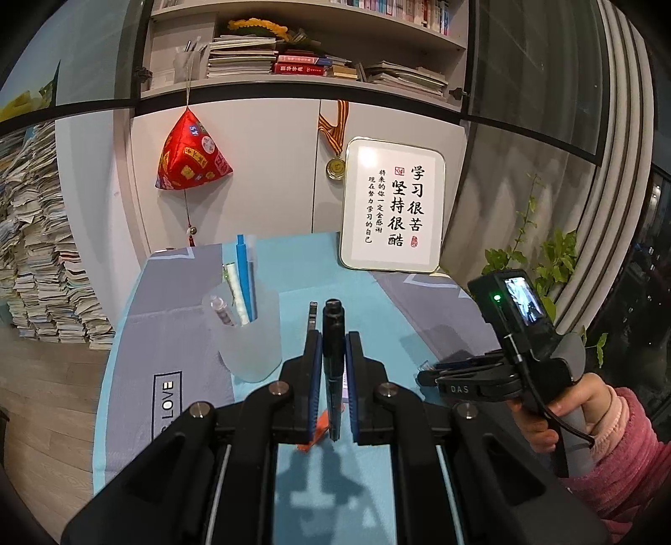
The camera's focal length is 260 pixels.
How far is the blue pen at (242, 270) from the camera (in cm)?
26.7
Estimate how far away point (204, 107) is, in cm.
47.6
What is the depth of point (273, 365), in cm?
26.6
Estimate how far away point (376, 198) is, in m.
0.440
